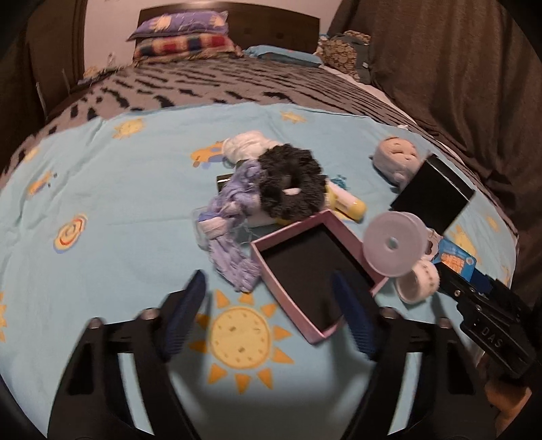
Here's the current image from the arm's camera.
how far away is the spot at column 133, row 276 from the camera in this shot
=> 12.6 cm
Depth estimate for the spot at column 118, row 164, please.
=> 20.4 cm
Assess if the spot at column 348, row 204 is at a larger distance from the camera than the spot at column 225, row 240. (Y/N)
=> Y
